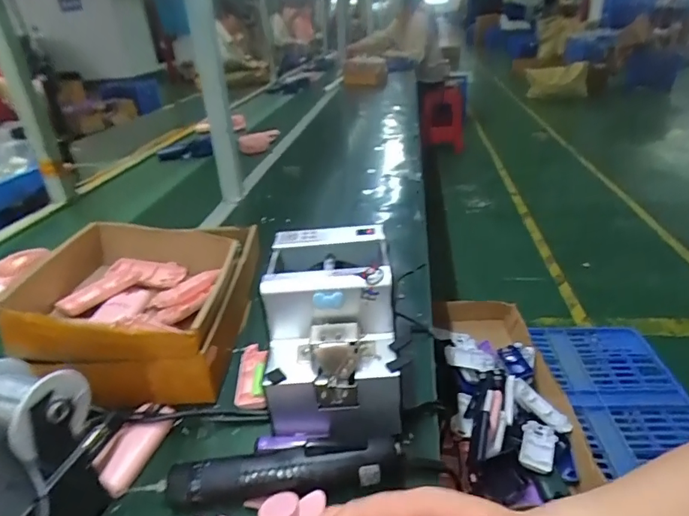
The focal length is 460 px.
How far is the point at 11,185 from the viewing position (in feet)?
3.323

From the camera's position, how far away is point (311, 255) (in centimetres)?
50.3

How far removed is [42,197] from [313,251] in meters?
0.866

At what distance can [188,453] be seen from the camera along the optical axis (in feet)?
1.487

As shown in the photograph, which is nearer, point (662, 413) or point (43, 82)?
point (662, 413)

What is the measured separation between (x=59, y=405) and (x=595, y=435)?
2.747ft

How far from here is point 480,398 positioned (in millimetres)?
864

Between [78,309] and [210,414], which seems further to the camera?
[78,309]

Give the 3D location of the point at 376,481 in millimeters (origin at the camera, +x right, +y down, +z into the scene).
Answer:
(27, 190, 390)

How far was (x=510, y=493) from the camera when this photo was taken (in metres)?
0.706

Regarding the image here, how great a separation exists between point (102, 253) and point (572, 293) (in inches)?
69.76

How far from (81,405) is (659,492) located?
1.408ft

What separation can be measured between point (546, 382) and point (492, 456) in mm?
238

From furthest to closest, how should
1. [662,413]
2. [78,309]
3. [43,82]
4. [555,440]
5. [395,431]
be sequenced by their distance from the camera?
[43,82] → [662,413] → [555,440] → [78,309] → [395,431]

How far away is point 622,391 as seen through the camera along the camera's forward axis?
2.969 feet

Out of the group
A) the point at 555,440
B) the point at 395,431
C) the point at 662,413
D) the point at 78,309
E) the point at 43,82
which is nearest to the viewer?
the point at 395,431

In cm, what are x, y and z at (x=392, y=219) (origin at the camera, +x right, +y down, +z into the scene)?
(9.2, -7.3, 87.7)

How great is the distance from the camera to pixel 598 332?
1.057m

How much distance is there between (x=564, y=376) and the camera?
943mm

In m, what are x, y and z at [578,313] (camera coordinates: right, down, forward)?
(0.940, 0.225, 1.842)

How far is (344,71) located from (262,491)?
2335 millimetres

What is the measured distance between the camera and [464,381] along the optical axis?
2.930ft

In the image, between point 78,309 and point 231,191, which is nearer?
point 78,309
